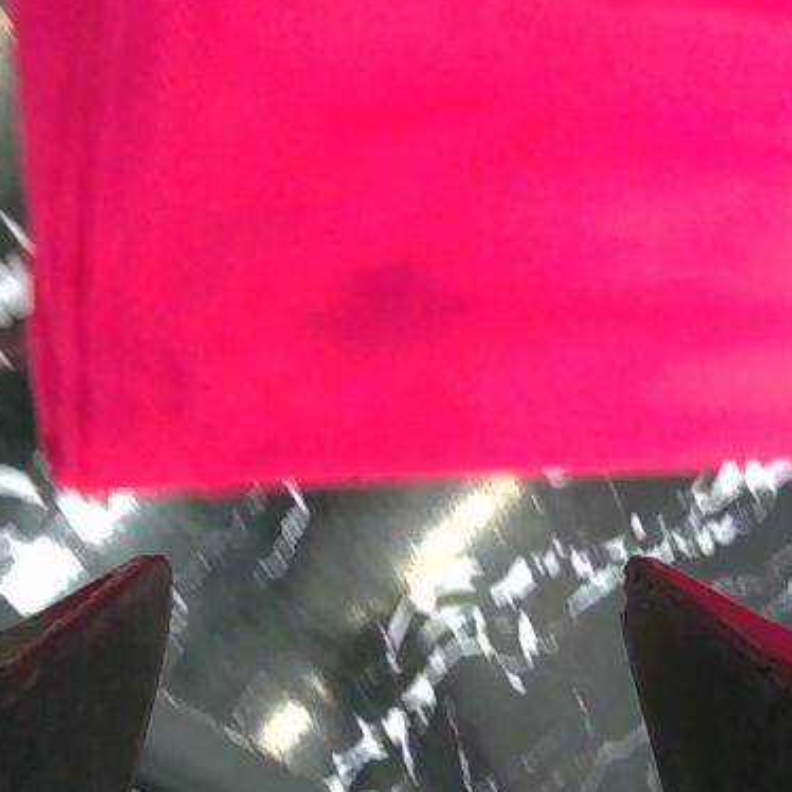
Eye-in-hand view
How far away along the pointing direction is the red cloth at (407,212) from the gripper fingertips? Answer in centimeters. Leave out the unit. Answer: 9.1
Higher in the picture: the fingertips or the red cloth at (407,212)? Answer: The red cloth at (407,212).
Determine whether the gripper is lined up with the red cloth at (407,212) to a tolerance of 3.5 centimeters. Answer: Yes.
